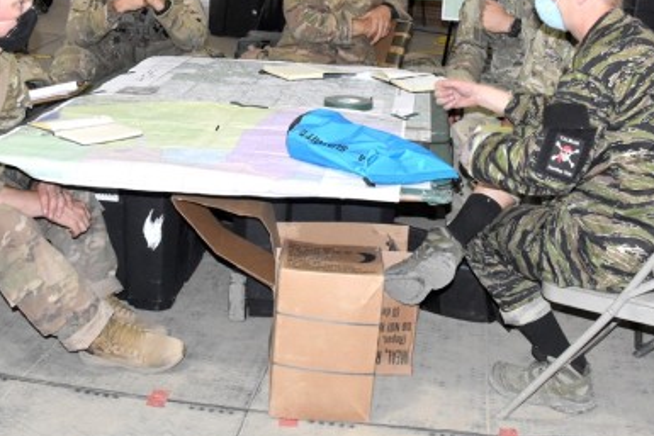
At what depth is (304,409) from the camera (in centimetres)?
366

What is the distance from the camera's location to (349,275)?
3.44 meters

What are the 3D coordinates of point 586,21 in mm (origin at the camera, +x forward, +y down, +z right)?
(3531, -586, 772)

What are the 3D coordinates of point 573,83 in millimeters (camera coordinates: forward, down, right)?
(3406, -385, 704)

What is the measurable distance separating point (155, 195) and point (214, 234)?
0.98 feet

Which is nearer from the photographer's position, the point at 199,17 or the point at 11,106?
the point at 11,106

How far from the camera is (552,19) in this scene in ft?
12.0

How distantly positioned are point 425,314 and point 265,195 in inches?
55.8

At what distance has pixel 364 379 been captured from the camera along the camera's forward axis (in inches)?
142

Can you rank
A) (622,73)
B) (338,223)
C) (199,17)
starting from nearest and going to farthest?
1. (622,73)
2. (338,223)
3. (199,17)

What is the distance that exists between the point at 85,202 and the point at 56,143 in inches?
19.2

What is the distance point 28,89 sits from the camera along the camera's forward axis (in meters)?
4.35

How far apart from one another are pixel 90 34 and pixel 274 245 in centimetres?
206

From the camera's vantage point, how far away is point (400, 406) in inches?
151

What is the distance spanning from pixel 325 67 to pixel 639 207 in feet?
6.47

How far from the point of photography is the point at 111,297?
4246 mm

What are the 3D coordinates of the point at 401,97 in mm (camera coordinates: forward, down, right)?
(4548, -464, 287)

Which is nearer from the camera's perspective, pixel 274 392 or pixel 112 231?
pixel 274 392

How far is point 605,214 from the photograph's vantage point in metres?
3.50

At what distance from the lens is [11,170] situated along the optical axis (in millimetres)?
4095

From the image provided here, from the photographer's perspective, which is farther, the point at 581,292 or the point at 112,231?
the point at 112,231

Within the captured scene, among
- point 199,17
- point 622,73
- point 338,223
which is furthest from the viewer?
point 199,17

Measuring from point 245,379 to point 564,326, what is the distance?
4.53ft
